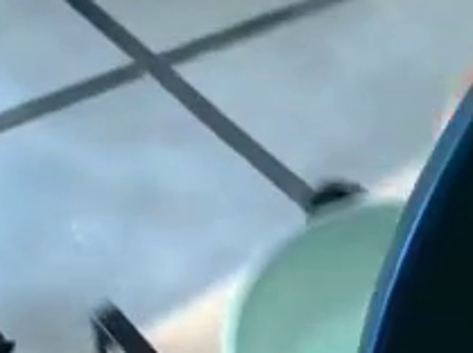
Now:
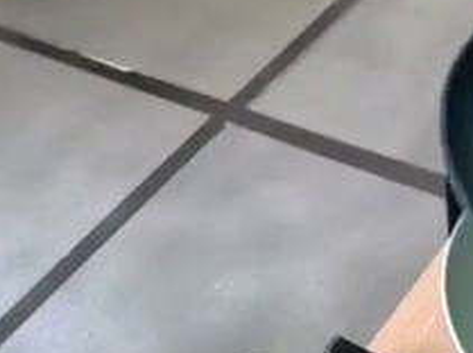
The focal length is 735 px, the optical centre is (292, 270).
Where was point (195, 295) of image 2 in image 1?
[49, 228]
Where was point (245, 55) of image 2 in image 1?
[191, 17]
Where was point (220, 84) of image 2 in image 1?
[155, 35]
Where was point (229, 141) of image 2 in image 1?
[142, 92]
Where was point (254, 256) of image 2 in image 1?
[122, 212]
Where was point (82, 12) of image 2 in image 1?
out of view
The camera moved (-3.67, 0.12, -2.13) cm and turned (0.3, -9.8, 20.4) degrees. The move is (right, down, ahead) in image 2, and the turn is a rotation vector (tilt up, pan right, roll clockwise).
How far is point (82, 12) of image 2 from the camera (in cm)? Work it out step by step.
Same point in image 1: out of view, so can't triangulate
Depth by eye ≈ 297.4 cm
